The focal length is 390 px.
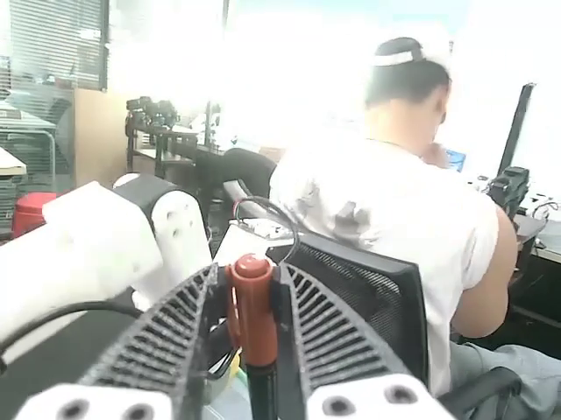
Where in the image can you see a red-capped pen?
(251, 311)

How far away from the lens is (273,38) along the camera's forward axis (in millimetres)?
2988

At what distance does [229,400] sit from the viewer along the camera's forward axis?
1.451ft

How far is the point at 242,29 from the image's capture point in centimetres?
302.5

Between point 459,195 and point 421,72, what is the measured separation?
22.2 cm

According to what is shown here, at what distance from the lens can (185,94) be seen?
10.670 ft

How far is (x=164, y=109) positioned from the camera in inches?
114.74

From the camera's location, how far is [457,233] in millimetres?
564

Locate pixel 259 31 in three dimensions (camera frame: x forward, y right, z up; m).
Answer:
(3.006, -0.218, 1.361)

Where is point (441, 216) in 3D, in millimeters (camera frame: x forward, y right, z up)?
(572, 222, -9)

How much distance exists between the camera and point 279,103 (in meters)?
3.006

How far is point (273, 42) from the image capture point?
2.994 meters

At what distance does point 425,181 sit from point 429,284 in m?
0.156

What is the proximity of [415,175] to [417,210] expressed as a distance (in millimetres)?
61
